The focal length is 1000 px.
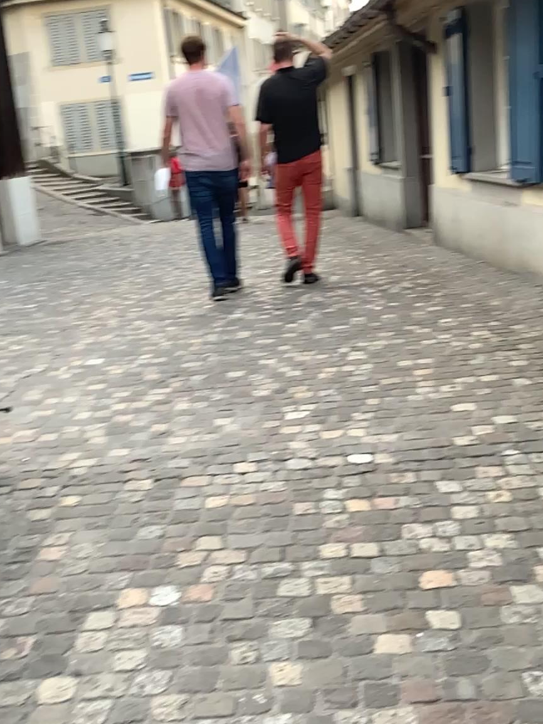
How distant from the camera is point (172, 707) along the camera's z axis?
231 centimetres

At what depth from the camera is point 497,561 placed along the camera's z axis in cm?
284

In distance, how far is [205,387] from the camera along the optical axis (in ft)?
15.6

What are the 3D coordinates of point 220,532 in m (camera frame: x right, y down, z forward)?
(-0.16, 0.54, 3.15)

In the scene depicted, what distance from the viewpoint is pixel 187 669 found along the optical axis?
8.04ft

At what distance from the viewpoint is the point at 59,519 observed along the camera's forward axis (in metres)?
3.38

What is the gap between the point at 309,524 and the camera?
3.16 m

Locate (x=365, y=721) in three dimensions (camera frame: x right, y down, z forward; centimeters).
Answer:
(21, 79, 220)

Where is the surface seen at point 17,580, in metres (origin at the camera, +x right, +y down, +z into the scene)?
(-0.75, 0.65, 2.97)

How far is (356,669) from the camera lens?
2390 millimetres

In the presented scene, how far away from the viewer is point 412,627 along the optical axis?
2.55m

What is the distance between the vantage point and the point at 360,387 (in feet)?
14.9
